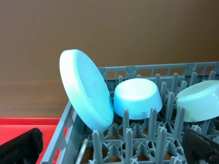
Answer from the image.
Next: the surface at [131, 88] or the plate at [86, 89], which is closer to the camera?
Options: the surface at [131, 88] | the plate at [86, 89]
Answer: the plate at [86, 89]
Next: the surface at [25, 49] or the surface at [155, 7], which is closer to the camera?
Options: the surface at [25, 49] | the surface at [155, 7]
Answer: the surface at [155, 7]
Next: the surface at [199, 14] or the surface at [94, 105], which is closer to the camera?
Options: the surface at [199, 14] | the surface at [94, 105]
Answer: the surface at [94, 105]
Next: the surface at [88, 119] or the surface at [194, 152], which is closer to the camera?
Options: the surface at [194, 152] | the surface at [88, 119]
Answer: the surface at [194, 152]
